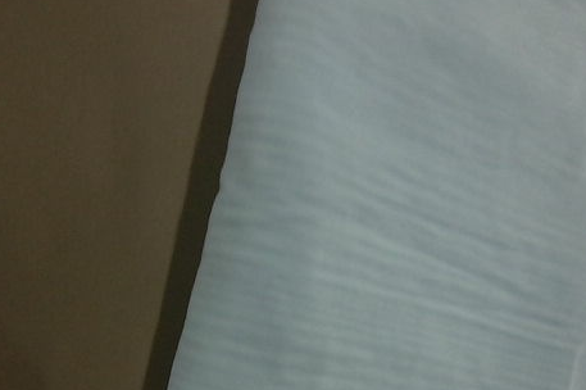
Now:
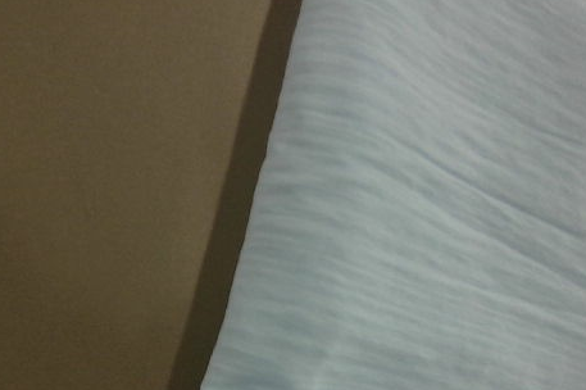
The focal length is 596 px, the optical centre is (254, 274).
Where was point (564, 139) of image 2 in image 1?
[482, 164]
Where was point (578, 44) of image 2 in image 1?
[492, 81]
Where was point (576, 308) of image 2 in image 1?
[496, 308]
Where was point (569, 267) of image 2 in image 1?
[490, 273]
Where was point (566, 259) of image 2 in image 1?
[486, 267]
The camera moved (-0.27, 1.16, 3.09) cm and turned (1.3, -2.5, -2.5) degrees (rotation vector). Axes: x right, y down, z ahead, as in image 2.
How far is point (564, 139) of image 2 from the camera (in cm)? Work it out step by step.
Match in image 1: (482, 164)
Lens distortion: small
With the camera's turn undone = (482, 164) rotated by (-1.3, 2.5, 2.5) degrees = (516, 187)
Shift in x = 516 − 564 = -48 px
Pixels from centre = 516 − 254 = 262 px
Depth = (focal length × move right − pixels from centre × move ahead) / shift = (596 × (-0.27) − 262 × 3.09) / (-48) = (-160.92 − 809.58) / (-48) = -970.5 / (-48) = 20.2 cm
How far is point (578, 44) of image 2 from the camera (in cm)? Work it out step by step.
Match in image 1: (492, 81)
Lens distortion: small
With the camera's turn undone = (492, 81) rotated by (-1.3, 2.5, 2.5) degrees = (529, 104)
Shift in y = 104 − 44 = 60 px
Pixels from centre = 104 − 274 = -170 px
Depth = (focal length × move down − pixels from centre × move ahead) / shift = (596 × 1.16 − (-170) × 3.09) / 60 = (691.36 − (-525.3)) / 60 = 1216.66 / 60 = 20.3 cm
